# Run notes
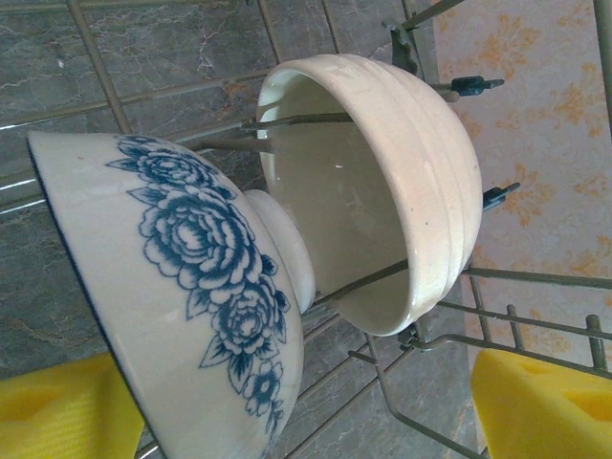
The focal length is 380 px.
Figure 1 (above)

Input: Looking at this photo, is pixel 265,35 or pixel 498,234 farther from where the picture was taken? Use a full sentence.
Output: Measured from the camera, the farther of pixel 265,35 and pixel 498,234 is pixel 498,234.
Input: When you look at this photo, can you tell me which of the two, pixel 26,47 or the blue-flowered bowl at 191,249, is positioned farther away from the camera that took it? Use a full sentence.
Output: Of pixel 26,47 and the blue-flowered bowl at 191,249, the camera is farther from pixel 26,47.
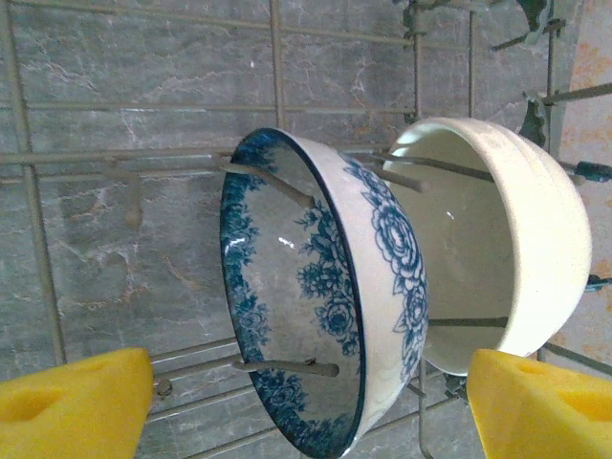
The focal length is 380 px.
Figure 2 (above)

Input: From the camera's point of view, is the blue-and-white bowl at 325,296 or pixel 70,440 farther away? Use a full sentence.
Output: In terms of distance to the camera, between pixel 70,440 and the blue-and-white bowl at 325,296 the larger belongs to the blue-and-white bowl at 325,296.
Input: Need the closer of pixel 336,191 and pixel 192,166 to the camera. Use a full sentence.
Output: In this photo, of pixel 336,191 and pixel 192,166, the one closer to the camera is pixel 336,191.
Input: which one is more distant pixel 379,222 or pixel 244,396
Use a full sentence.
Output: For pixel 379,222 versus pixel 244,396, the deeper object is pixel 244,396.
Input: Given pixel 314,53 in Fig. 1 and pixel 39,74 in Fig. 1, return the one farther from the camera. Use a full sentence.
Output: Depth comparison of pixel 314,53 in Fig. 1 and pixel 39,74 in Fig. 1: the farther is pixel 314,53 in Fig. 1.
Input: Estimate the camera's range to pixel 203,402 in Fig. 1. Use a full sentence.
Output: The distance from the camera to pixel 203,402 in Fig. 1 is 6.7 centimetres.
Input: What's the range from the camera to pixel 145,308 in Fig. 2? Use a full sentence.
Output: In camera coordinates, pixel 145,308 in Fig. 2 has a depth of 20.3 centimetres.
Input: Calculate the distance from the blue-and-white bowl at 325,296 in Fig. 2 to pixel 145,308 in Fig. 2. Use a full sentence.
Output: The Euclidean distance from the blue-and-white bowl at 325,296 in Fig. 2 to pixel 145,308 in Fig. 2 measures 10.1 centimetres.
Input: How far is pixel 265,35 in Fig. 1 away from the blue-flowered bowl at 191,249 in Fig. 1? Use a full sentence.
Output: The real-world distance between pixel 265,35 in Fig. 1 and the blue-flowered bowl at 191,249 in Fig. 1 is approximately 21.0 centimetres.
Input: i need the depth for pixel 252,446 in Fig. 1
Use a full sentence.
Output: Seen from the camera, pixel 252,446 in Fig. 1 lies at a depth of 7.8 centimetres.
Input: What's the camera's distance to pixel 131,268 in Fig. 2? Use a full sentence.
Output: The depth at pixel 131,268 in Fig. 2 is 19.8 centimetres.
